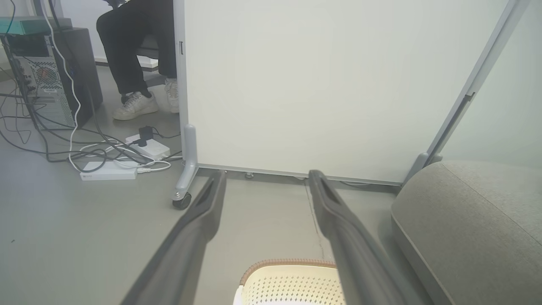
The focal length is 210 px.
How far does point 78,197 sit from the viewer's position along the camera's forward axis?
63.0 cm

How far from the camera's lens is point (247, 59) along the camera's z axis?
0.59 metres

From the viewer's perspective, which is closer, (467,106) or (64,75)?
(467,106)

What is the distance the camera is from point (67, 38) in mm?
852

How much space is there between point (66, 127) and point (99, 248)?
729 mm

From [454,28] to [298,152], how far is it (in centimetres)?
60.3

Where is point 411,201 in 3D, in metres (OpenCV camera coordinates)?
(0.393, 0.153, 0.561)

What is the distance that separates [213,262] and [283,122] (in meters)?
0.46

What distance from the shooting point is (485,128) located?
744 mm

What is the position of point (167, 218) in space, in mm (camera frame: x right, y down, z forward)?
(-308, 217, 618)

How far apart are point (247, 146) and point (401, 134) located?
1.862 ft

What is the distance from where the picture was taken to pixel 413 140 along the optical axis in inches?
30.29

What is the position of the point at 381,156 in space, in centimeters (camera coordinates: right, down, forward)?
(43.8, 4.0, 80.2)

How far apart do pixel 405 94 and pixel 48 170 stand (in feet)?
4.17

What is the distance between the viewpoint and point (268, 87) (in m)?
0.64

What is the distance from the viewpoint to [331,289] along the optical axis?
1.415 ft

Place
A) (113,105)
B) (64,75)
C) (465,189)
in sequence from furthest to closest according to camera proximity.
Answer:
(113,105)
(64,75)
(465,189)

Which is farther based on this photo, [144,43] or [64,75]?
[144,43]

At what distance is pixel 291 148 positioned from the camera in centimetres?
76.0

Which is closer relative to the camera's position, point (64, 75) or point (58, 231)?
point (58, 231)

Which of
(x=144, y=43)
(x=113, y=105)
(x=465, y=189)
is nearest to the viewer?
(x=465, y=189)

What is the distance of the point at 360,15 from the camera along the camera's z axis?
1.796 ft

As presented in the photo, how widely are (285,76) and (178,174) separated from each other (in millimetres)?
541
